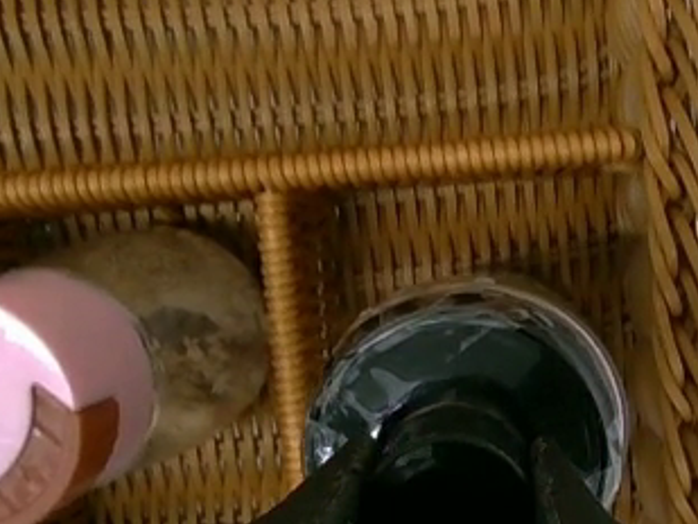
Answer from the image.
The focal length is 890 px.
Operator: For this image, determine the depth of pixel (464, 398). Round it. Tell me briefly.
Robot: The camera sees pixel (464, 398) at a depth of 0.14 meters.
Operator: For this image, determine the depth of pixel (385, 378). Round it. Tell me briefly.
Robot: The camera sees pixel (385, 378) at a depth of 0.16 meters.
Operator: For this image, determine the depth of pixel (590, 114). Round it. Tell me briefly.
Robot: The camera sees pixel (590, 114) at a depth of 0.25 meters.
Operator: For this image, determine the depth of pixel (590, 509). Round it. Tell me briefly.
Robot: The camera sees pixel (590, 509) at a depth of 0.10 meters.
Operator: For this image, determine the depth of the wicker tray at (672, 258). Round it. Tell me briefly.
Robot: The camera sees the wicker tray at (672, 258) at a depth of 0.20 meters.
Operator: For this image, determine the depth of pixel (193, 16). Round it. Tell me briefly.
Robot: The camera sees pixel (193, 16) at a depth of 0.27 meters.
